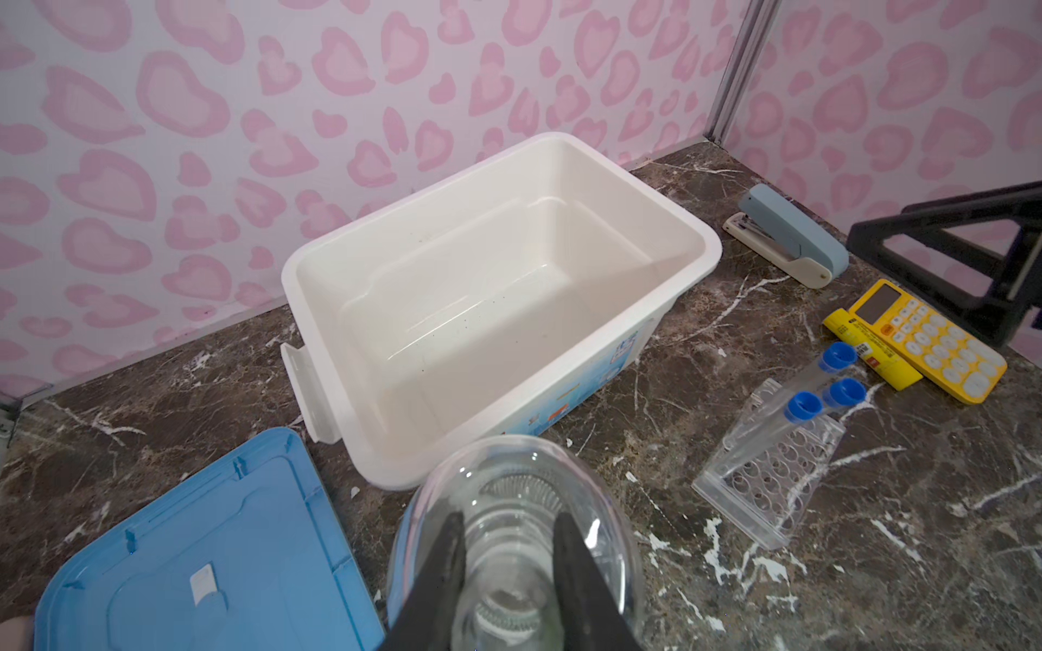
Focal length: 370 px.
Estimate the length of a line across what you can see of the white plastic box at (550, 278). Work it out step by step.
True size: about 35.2 cm
Endpoints: (297, 398), (688, 213)
Size in pixels = sqrt((688 - 297)^2 + (398 - 213)^2) = 433 px
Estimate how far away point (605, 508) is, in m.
0.112
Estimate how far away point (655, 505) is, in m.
0.357
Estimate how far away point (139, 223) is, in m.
0.420
